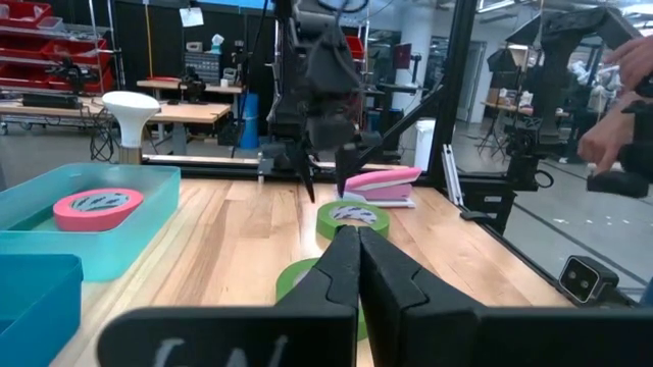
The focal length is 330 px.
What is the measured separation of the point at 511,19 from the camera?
4.018 metres

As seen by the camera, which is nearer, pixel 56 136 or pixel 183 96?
pixel 183 96

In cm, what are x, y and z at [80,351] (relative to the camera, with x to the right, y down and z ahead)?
(-21.8, 14.3, 28.6)

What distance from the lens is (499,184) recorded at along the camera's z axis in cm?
82.0

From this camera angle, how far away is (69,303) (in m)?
0.291

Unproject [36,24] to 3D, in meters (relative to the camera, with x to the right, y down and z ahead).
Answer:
(-2.767, -1.535, 3.092)

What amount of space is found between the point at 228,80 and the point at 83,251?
3173 millimetres

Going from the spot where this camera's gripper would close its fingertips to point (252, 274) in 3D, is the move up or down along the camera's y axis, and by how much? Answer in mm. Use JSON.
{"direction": "down", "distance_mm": 90}

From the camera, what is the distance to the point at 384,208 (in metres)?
0.647

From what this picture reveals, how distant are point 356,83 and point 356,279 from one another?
382mm

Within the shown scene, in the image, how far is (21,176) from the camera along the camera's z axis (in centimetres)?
224.9

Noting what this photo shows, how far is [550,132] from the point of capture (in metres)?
0.761

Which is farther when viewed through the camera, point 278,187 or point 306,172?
point 278,187

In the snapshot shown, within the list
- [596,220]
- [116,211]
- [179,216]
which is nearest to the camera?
[116,211]

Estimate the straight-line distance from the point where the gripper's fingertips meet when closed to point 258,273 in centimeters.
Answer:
33.4

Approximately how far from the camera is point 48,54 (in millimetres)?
3130

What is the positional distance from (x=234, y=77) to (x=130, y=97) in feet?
9.327

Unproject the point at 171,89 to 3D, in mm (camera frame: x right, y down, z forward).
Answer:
(-1444, -901, 3012)

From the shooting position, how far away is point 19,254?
0.986 ft

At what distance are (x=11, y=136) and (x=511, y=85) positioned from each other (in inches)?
206.68

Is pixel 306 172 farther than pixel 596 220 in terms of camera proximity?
No

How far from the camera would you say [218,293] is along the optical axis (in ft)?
1.226

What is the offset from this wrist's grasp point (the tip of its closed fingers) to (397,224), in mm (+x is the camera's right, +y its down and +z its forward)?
(110, 47, 474)

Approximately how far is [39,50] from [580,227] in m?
5.055

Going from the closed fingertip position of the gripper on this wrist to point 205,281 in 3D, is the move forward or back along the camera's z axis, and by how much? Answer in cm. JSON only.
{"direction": "forward", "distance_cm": 28.0}

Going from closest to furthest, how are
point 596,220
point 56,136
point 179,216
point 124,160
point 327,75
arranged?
point 327,75 < point 179,216 < point 124,160 < point 596,220 < point 56,136

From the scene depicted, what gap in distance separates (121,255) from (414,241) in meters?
0.407
